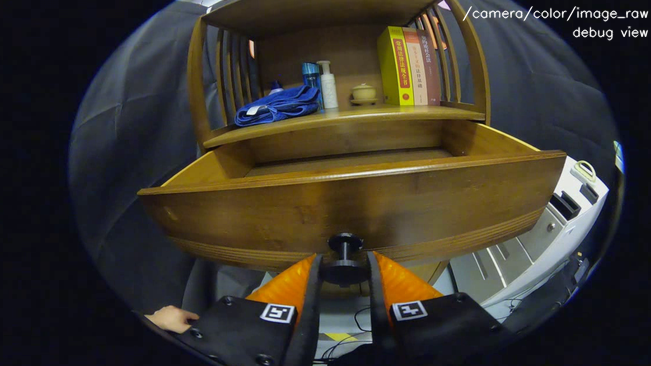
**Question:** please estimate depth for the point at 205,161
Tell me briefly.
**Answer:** Approximately 0.306 metres.

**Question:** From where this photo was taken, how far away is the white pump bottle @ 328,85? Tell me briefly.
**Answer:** 0.514 metres.

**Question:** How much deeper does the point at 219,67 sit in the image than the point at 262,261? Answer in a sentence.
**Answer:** That's about 0.145 metres.

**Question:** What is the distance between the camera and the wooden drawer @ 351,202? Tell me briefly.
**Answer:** Maybe 0.142 metres.

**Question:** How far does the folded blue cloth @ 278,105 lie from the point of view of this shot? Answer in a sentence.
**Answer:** The camera is 0.356 metres from the folded blue cloth @ 278,105.

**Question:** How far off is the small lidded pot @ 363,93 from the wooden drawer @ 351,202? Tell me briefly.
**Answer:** roughly 0.473 metres

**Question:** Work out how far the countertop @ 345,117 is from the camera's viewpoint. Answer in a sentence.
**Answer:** It's roughly 0.276 metres from the lens.

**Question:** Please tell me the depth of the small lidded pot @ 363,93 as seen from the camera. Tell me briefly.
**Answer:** Somewhere near 0.488 metres.

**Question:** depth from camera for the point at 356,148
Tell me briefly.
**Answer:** About 0.451 metres from the camera.

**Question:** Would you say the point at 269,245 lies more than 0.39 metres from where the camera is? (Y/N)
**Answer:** N.

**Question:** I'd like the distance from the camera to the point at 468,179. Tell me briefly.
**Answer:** Depth: 0.125 metres.

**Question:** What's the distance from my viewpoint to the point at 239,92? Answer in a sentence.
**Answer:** It's roughly 0.439 metres from the lens.

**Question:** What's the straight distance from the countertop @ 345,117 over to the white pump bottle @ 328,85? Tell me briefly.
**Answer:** Roughly 0.329 metres in a straight line.

